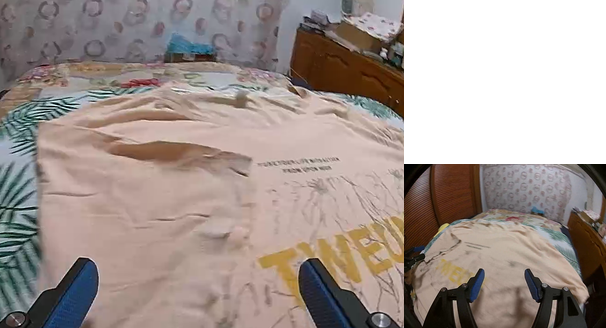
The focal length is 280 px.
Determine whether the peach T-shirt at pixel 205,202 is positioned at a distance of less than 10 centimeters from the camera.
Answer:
No
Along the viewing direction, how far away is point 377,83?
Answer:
Point 377,83 sits 139.5 centimeters from the camera.
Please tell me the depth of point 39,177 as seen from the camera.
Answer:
The estimated depth of point 39,177 from the camera is 21.4 centimeters.
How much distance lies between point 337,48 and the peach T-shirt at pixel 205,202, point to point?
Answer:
The distance separating point 337,48 and the peach T-shirt at pixel 205,202 is roughly 194.5 centimeters.
